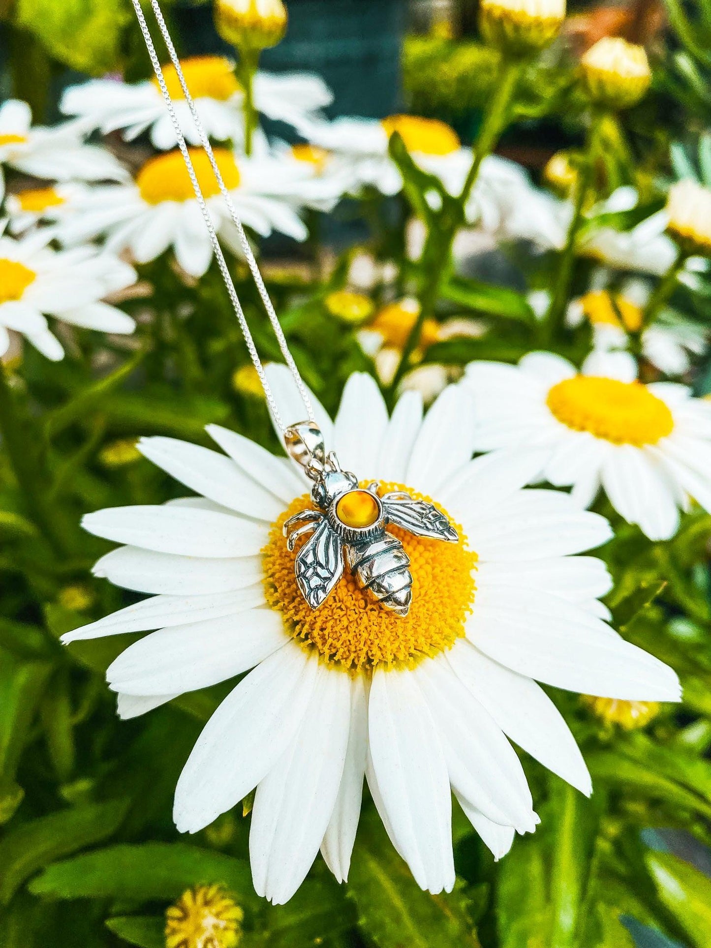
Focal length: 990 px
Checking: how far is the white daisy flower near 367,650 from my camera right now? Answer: 131 mm
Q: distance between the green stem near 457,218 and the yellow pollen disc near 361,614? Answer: 98 mm
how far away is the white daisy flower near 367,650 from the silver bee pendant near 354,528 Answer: 17 mm
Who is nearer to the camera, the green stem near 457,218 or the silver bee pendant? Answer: the silver bee pendant
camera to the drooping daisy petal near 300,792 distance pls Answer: 122 mm
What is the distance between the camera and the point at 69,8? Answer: 199 mm
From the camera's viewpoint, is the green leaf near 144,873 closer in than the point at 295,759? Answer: no
